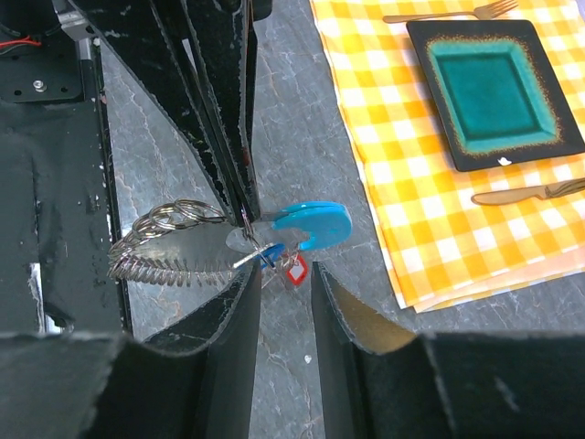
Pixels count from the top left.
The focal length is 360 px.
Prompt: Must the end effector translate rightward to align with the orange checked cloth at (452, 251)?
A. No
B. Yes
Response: B.

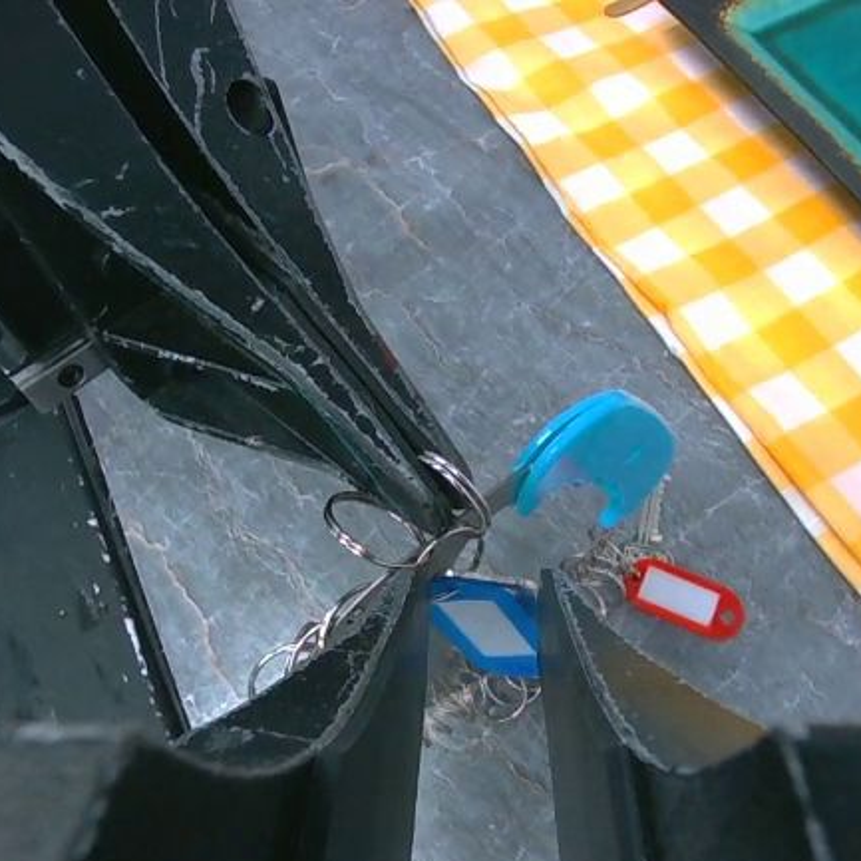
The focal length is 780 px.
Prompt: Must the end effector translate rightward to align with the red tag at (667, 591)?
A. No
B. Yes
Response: B.

